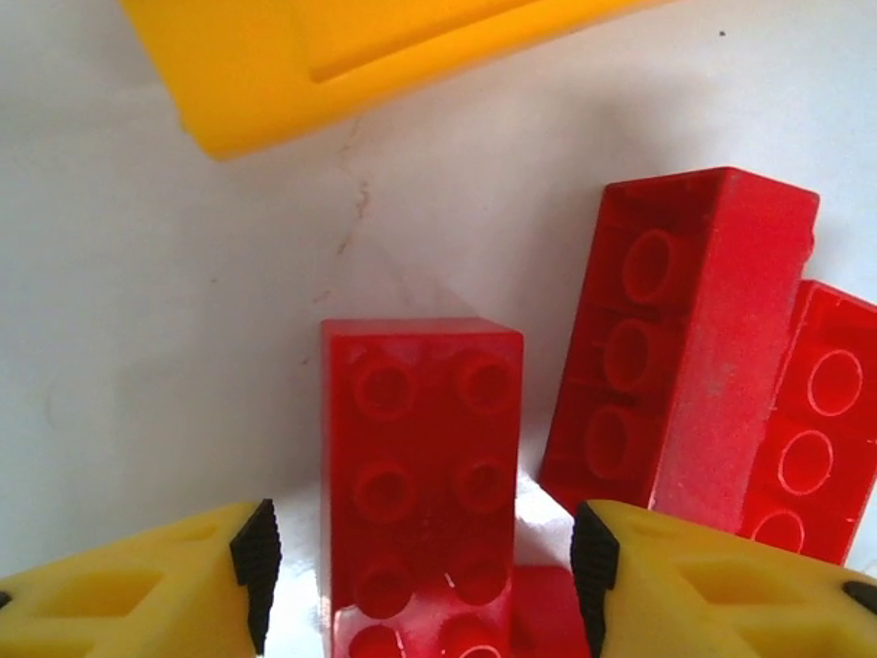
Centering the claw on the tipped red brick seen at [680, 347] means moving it 40 mm to the right and 30 mm up.
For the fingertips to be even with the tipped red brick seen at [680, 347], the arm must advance 8 mm.
